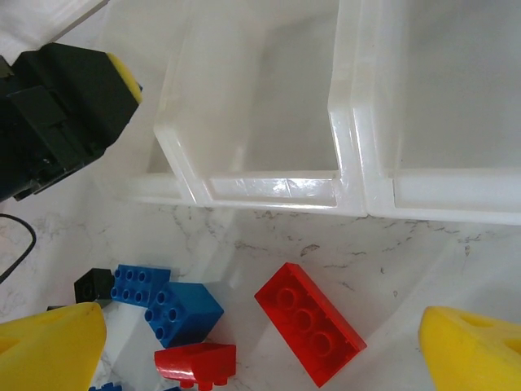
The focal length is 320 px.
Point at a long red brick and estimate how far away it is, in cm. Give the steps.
Location: (313, 326)
Edges: (269, 280), (343, 366)
Apparent span = √((343 − 269)² + (366 − 280)²) = 113 px
Physical span ≈ 6.3 cm
Depth = focal length × physical span ÷ apparent span = 320 × 6.3 ÷ 113 = 17.8 cm
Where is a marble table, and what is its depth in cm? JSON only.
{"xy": [408, 252], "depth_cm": 18.6}
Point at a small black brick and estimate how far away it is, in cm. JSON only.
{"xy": [94, 285], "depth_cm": 29.2}
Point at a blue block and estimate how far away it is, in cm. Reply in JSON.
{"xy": [189, 311], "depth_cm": 21.1}
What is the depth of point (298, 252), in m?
0.222
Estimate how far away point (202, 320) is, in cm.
22.5
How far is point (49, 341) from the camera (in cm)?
7.1
